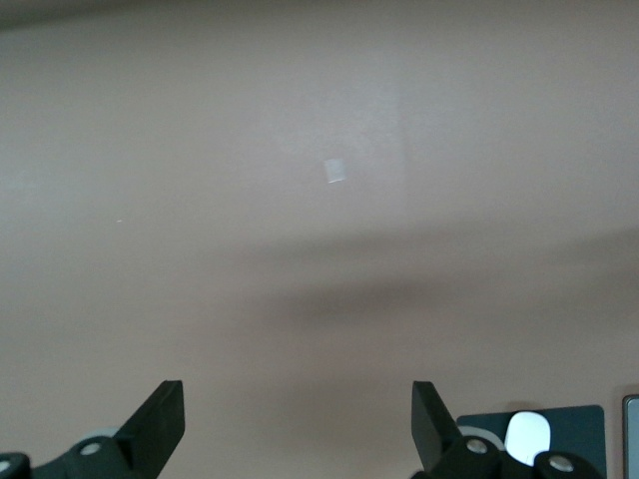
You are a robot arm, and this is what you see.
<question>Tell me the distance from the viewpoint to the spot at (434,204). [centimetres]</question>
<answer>51.8 centimetres</answer>
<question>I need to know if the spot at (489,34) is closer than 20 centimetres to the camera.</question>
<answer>no</answer>
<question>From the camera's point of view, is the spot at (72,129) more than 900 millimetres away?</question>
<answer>no</answer>
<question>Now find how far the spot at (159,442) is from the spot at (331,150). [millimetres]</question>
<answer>439 millimetres</answer>
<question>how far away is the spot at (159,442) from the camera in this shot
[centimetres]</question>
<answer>12.8 centimetres</answer>
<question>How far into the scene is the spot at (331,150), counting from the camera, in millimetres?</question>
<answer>517 millimetres</answer>
